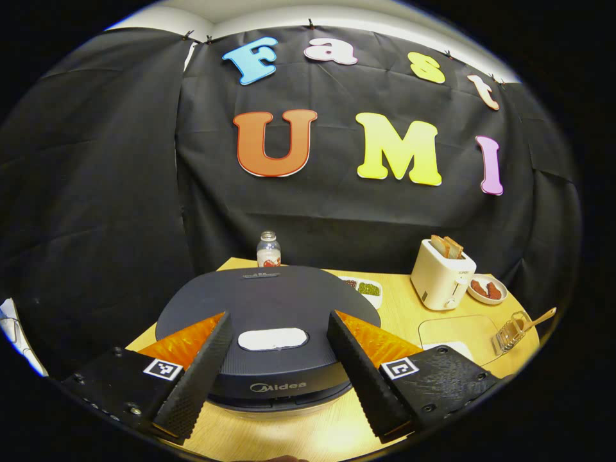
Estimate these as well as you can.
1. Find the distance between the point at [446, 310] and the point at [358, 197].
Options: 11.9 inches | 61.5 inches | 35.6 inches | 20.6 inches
20.6 inches
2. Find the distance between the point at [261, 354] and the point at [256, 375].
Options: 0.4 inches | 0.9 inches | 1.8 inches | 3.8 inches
0.9 inches
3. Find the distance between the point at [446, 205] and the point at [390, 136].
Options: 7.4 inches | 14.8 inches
14.8 inches
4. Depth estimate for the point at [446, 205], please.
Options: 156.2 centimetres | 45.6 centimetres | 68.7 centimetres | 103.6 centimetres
68.7 centimetres
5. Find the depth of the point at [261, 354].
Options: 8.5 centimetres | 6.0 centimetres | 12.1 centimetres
12.1 centimetres
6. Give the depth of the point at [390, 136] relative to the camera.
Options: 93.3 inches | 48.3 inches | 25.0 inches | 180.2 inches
25.0 inches
